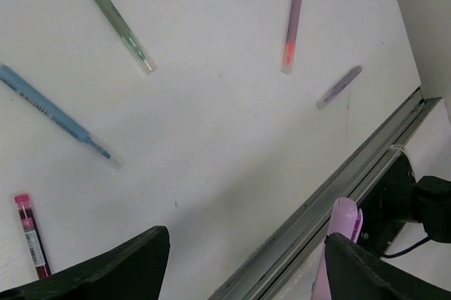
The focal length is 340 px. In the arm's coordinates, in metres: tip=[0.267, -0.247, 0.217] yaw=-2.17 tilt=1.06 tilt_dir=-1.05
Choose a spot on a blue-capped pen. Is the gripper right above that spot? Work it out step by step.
Blue-capped pen: pixel (2, 71)
Going straight down, the gripper lands at: (116, 218)
Error right in the image ≈ -0.086 m
Error up in the image ≈ 0.114 m
Image right, in the arm's axes = (cos(yaw), sin(yaw)) = (cos(-2.17), sin(-2.17)) = (-0.564, -0.826)
Image up, in the arm's axes = (-sin(yaw), cos(yaw)) = (0.826, -0.564)
Move = error right × image right + error up × image up = -0.086 × (-0.564, -0.826) + 0.114 × (0.826, -0.564) = (0.143, 0.007) m
Target = tip + move = (0.267, -0.247) + (0.143, 0.007) = (0.410, -0.240) m
Length of the move = √(0.143² + 0.007²) = 0.143 m
Lined up (within 0.02 m)? 0.143 ≥ 0.02, so no
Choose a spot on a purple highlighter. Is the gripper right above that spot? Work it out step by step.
Purple highlighter: pixel (347, 216)
Going straight down, the gripper lands at: (116, 218)
Error right in the image ≈ 0.084 m
Error up in the image ≈ 0.006 m
Image right, in the arm's axes = (cos(yaw), sin(yaw)) = (cos(-2.17), sin(-2.17)) = (-0.564, -0.826)
Image up, in the arm's axes = (-sin(yaw), cos(yaw)) = (0.826, -0.564)
Move = error right × image right + error up × image up = 0.084 × (-0.564, -0.826) + 0.006 × (0.826, -0.564) = (-0.042, -0.073) m
Target = tip + move = (0.267, -0.247) + (-0.042, -0.073) = (0.225, -0.320) m
Length of the move = √((-0.042)² + (-0.073)²) = 0.084 m
Lined up (within 0.02 m)? 0.084 ≥ 0.02, so no
